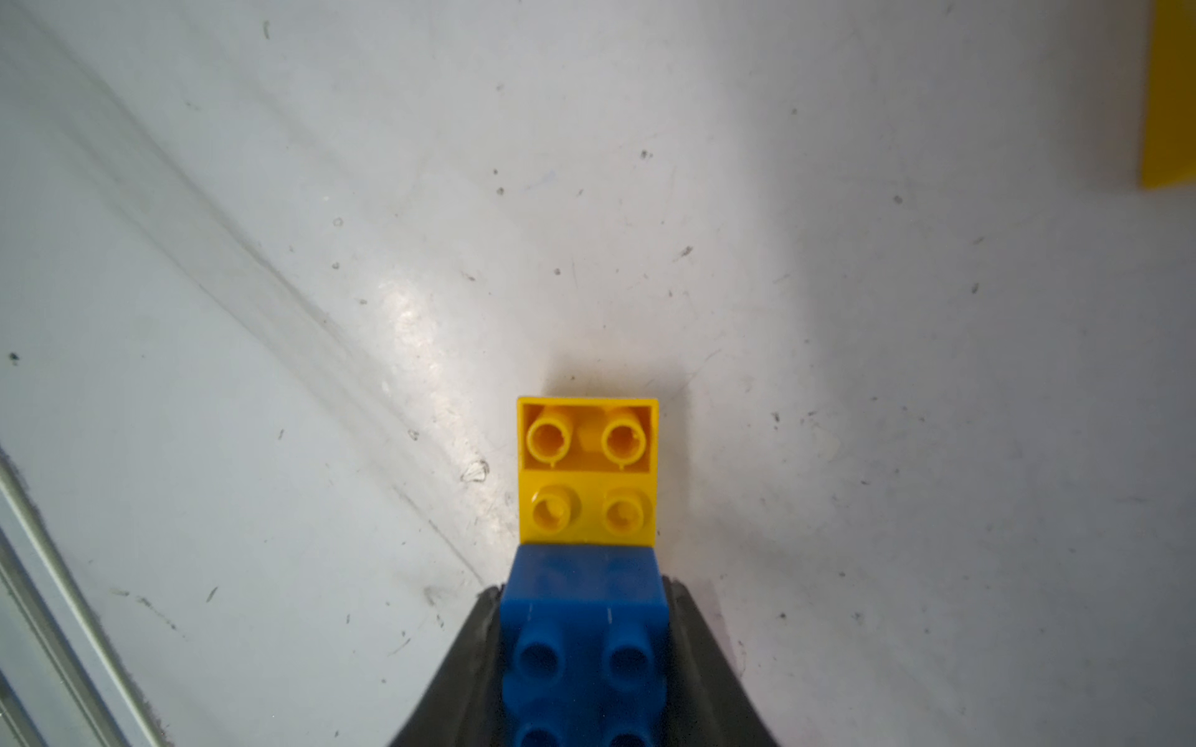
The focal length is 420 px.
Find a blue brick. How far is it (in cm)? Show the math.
Location: (583, 608)
Edges: (503, 645), (666, 645)
Apparent size = 666 − 503 = 163 px
Real size ≈ 3.0 cm
Depth = focal length × real size / apparent size = 420 × 3.0 / 163 = 7.7 cm
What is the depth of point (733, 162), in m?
0.099
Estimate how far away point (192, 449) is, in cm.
12.0
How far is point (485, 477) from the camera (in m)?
0.115
